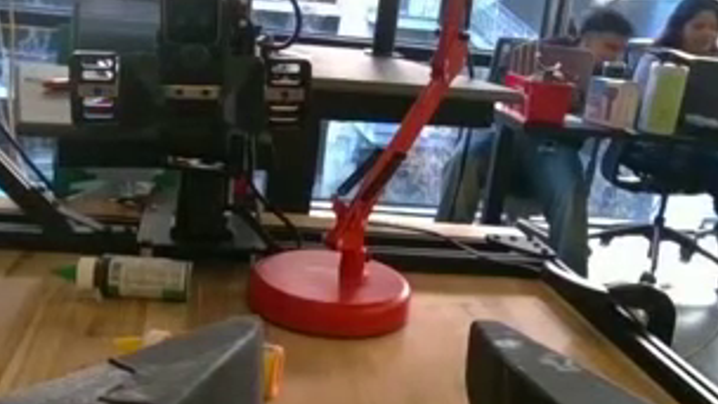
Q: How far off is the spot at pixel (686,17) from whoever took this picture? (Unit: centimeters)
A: 299.8
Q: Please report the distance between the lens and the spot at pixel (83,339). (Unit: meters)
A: 0.563
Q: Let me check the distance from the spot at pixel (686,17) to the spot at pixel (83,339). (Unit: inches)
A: 115.6
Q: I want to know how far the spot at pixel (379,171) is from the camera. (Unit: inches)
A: 27.5
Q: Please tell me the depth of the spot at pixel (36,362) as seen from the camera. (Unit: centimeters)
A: 51.9
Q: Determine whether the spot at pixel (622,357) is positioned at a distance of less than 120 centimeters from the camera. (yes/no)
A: yes
